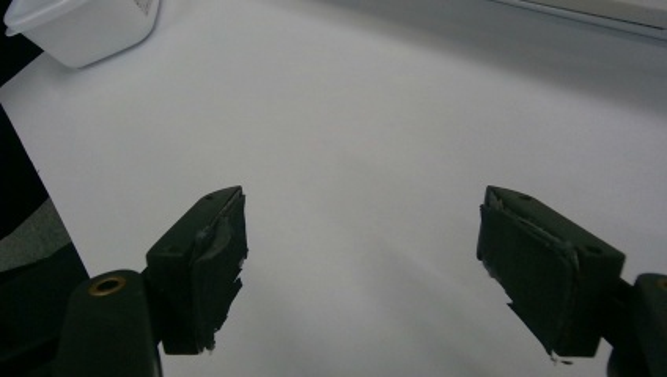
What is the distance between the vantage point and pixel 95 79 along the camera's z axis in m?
0.345

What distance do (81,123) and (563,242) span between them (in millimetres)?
384

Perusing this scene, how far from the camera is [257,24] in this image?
300 millimetres

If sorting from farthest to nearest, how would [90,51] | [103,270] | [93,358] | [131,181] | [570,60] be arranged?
[90,51] → [131,181] → [103,270] → [570,60] → [93,358]

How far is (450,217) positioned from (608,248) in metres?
0.107

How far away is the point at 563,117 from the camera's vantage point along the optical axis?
0.175 metres

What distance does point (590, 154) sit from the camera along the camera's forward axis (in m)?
0.163

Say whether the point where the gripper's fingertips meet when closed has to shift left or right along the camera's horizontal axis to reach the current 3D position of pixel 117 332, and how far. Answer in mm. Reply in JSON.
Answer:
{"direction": "left", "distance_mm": 44}

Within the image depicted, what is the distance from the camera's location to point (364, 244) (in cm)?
18.0

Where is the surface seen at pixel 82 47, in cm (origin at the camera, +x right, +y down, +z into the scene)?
(-25.0, -14.0, 33.8)

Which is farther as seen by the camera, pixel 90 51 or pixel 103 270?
pixel 90 51

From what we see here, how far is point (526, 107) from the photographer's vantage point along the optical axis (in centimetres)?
18.4

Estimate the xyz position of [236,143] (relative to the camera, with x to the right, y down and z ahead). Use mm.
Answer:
(-68, -31, 242)

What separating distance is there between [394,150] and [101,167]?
24.0 centimetres

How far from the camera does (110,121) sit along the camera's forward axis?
0.303 meters

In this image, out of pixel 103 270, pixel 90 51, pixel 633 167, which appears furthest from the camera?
pixel 90 51

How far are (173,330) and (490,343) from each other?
12.8 centimetres

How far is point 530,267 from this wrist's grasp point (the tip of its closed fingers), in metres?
0.052

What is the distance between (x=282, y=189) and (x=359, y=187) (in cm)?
4.9

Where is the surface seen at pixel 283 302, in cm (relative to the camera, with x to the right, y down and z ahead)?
(-2.6, 6.0, 18.0)

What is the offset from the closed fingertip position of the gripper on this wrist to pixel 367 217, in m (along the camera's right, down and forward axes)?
(0.010, 0.009, 0.073)

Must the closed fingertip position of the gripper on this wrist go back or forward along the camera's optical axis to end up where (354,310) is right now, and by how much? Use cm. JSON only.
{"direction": "forward", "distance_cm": 5.4}

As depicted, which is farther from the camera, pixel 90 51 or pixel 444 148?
pixel 90 51

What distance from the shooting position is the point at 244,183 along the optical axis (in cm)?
22.4

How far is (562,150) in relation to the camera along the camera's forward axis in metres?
0.168

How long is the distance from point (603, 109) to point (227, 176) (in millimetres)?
218

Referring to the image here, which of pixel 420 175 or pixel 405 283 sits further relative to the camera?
pixel 420 175
